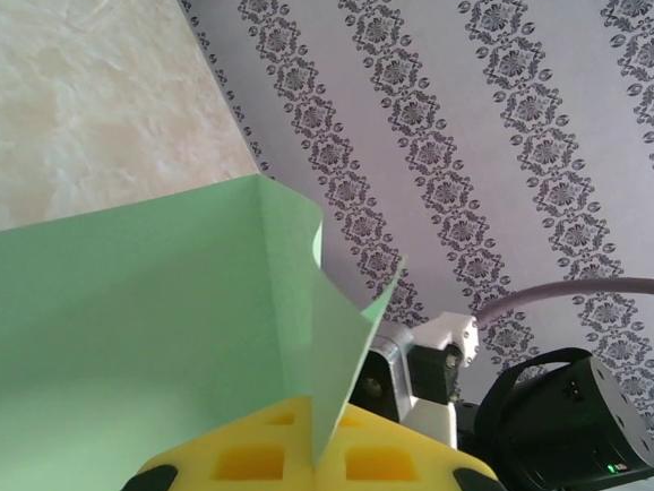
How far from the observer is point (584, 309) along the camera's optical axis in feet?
2.098

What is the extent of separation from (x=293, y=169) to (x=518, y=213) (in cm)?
33.0

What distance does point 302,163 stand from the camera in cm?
68.1

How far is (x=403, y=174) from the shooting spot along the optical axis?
651 millimetres

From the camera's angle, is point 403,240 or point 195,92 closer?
point 195,92

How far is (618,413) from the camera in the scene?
0.652 ft

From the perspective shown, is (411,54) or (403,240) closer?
(411,54)

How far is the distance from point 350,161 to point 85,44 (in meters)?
0.373

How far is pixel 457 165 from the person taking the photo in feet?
2.060

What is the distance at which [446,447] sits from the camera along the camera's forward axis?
6.9 cm

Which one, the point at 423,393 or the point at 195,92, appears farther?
the point at 195,92

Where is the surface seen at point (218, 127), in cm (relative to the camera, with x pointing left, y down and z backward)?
(13.5, -14.7, -55.5)

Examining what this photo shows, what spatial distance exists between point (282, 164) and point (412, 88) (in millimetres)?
218

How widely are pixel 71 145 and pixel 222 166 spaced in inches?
7.96

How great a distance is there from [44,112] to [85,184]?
6.1 cm

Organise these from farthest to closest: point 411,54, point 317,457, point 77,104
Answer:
point 411,54
point 77,104
point 317,457

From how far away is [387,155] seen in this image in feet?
2.130

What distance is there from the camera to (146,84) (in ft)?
1.496

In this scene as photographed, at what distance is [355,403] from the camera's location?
0.598 ft

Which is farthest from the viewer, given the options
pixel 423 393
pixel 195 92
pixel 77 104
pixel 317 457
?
pixel 195 92

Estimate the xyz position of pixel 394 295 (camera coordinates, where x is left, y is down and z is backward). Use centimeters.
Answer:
(-10.6, 8.0, -70.6)

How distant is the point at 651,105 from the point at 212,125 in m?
0.531

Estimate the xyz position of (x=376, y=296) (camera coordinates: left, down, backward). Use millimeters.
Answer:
(-78, 82, -712)
